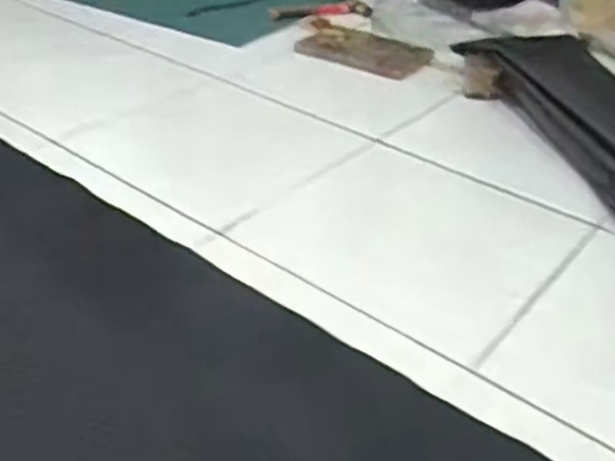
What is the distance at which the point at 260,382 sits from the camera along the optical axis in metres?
0.809

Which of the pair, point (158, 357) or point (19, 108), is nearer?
point (158, 357)

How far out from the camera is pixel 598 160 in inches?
44.10

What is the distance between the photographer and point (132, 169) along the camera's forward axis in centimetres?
125.6

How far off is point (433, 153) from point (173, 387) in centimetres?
79.2

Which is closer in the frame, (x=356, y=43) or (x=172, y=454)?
(x=172, y=454)

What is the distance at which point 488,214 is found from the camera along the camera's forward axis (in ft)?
3.865

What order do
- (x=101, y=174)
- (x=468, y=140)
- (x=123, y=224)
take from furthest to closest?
(x=468, y=140) → (x=101, y=174) → (x=123, y=224)

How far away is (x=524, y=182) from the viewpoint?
1233 millimetres

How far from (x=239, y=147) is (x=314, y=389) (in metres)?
0.627

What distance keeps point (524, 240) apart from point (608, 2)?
2.778ft

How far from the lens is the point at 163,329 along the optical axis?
2.705ft

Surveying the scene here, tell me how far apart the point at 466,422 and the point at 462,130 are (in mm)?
804

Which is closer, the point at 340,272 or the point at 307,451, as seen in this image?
the point at 307,451

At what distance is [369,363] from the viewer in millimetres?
782

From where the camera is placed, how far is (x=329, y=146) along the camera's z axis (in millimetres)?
1296

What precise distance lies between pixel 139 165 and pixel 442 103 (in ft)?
2.125

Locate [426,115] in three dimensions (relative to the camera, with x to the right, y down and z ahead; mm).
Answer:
(252, -245, 1461)

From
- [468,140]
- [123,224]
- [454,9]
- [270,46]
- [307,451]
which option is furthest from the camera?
[454,9]

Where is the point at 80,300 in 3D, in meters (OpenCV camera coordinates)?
(-0.267, 0.083, 0.804)

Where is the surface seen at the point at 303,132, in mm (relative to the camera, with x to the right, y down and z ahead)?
(-7, -185, 1303)

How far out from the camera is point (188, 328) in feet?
2.720

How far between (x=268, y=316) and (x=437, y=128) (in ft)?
2.456
